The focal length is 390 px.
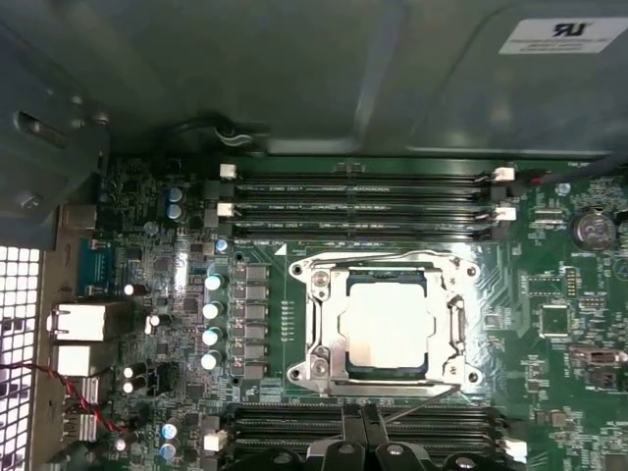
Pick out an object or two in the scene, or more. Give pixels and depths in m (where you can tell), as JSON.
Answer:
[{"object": "cpu cover", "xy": [319, 325], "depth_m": 0.204}, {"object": "thin wire lever", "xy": [409, 411]}]

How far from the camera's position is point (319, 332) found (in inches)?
8.02

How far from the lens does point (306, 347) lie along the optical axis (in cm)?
20.3

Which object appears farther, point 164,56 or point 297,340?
point 297,340

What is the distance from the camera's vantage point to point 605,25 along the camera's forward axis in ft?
0.345

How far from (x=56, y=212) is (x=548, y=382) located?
0.870ft

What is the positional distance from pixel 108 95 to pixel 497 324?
214mm

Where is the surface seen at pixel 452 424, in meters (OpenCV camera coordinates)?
(0.072, 0.096, 0.200)

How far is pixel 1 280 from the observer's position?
15.6cm

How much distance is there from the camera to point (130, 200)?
21.6 centimetres

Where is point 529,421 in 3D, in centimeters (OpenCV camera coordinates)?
(11.4, 9.6, 20.3)

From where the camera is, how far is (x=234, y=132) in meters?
0.194

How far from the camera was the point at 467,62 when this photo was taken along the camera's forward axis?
0.412ft

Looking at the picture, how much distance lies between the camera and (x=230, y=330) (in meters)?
0.209

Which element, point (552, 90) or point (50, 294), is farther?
point (50, 294)

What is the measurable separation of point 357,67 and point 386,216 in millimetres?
95

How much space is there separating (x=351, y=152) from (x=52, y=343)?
7.00 inches

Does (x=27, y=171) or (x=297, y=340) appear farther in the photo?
(x=297, y=340)
